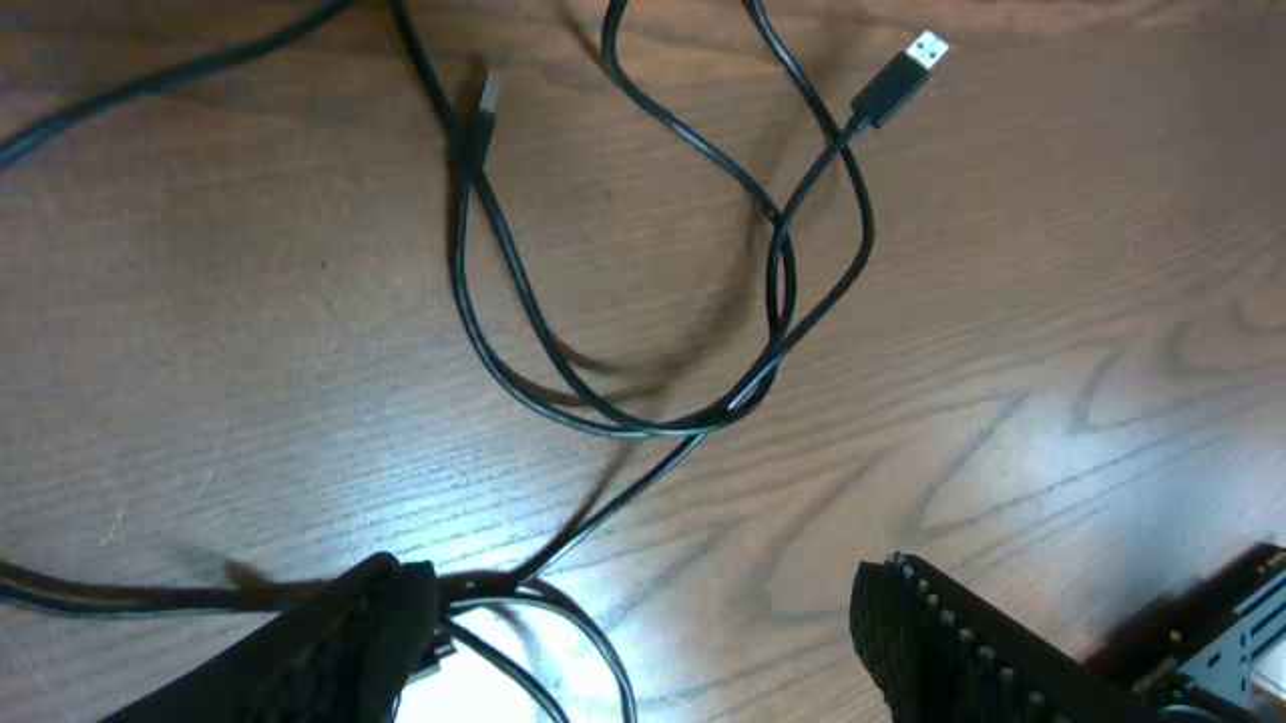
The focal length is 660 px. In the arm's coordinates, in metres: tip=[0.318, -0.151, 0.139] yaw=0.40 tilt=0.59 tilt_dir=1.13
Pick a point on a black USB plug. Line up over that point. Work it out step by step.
Black USB plug: pixel (895, 83)
Going straight down, the gripper lands at: (457, 427)
Gap right in the image ~ 0.157 m
Gap up in the image ~ 0.129 m
Image right, in the arm's axes = (cos(yaw), sin(yaw)) = (cos(0.40), sin(0.40)) = (0.921, 0.389)
Image up, in the arm's axes = (-sin(yaw), cos(yaw)) = (-0.389, 0.921)
Move = gap right * image right + gap up * image up = 0.157 * (0.921, 0.389) + 0.129 * (-0.389, 0.921) = (0.094, 0.180) m
Goal = tip + move = (0.318, -0.151) + (0.094, 0.180) = (0.412, 0.029) m
Distance to move = sqrt(0.094**2 + 0.180**2) = 0.203 m
Lined up already (within 0.02 m)? 0.203 >= 0.02, so no
